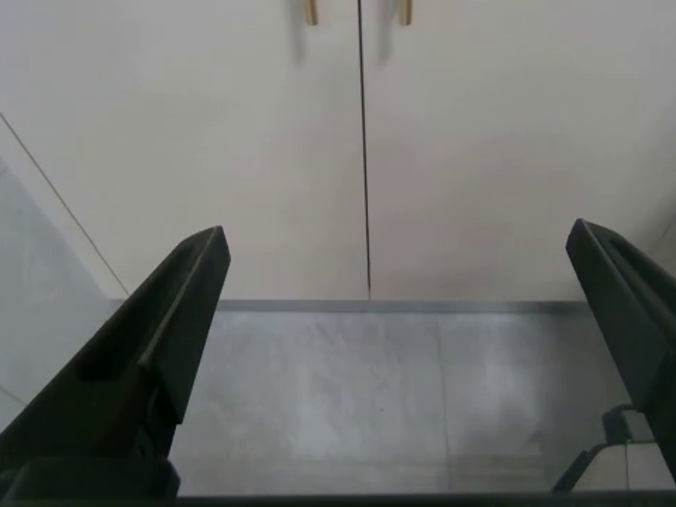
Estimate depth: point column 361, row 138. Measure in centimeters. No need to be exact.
51 centimeters.
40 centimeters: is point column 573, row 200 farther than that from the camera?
Yes.
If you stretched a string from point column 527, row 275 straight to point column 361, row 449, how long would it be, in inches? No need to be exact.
14 inches.
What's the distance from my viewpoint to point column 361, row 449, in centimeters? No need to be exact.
68 centimeters.
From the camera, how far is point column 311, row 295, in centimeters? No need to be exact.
73 centimeters.
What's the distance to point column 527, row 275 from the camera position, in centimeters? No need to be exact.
67 centimeters.
